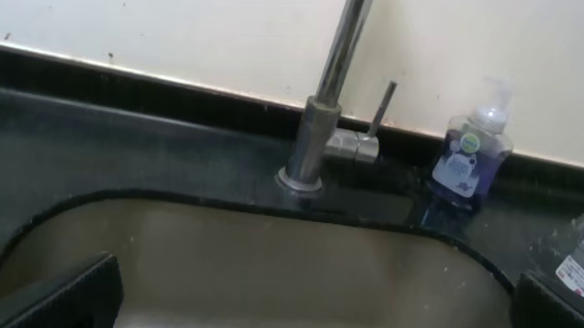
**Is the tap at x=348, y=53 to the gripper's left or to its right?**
Right

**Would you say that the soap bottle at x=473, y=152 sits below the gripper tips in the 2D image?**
No

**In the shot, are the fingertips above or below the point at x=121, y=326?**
Above

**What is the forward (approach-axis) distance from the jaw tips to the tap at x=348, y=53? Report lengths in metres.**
About 0.299 metres

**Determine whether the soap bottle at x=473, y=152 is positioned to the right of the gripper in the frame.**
Yes

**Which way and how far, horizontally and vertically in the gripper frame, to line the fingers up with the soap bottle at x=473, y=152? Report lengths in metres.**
Right 0.178 metres; down 0.161 metres

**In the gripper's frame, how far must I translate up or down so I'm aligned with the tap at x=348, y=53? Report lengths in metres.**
Down 0.031 metres

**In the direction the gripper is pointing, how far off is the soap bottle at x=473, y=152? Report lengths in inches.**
About 13.5 inches

